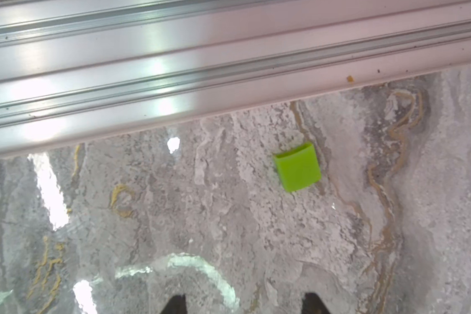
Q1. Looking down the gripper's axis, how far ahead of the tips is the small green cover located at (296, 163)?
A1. about 5.0 centimetres

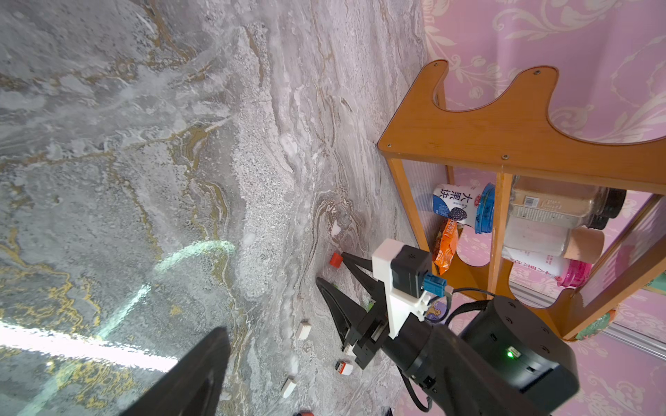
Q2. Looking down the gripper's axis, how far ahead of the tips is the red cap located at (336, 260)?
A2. about 19.5 centimetres

